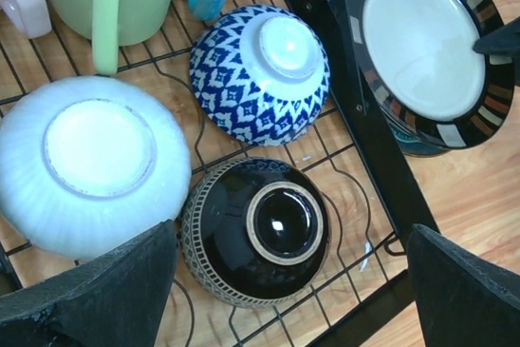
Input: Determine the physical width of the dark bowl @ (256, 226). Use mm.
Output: 97
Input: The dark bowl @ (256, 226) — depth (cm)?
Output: 25.1
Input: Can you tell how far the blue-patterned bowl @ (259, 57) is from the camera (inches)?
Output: 11.3
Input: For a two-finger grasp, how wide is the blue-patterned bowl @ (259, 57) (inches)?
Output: 4.0
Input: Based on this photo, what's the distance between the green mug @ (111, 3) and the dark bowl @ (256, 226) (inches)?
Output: 5.9
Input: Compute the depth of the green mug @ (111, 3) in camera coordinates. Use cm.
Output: 22.5
